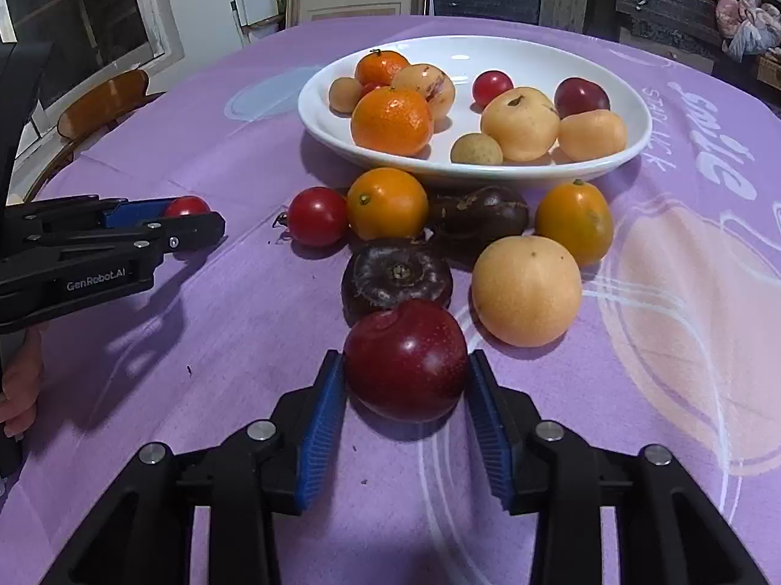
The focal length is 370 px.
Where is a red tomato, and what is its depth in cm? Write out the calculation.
Location: (316, 216)
Edges: (317, 187), (317, 248)
Span in the image = 248 - 187 = 61 px
Physical span ≈ 3.0 cm
Depth = focal length · physical span / span in the image = 370 · 3.0 / 61 = 18.2 cm
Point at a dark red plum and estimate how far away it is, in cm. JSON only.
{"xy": [407, 360], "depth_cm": 10.3}
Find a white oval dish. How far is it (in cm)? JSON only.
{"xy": [530, 55], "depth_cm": 30.1}
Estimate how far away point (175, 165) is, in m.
0.278
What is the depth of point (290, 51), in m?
0.488
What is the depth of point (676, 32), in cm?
76.0
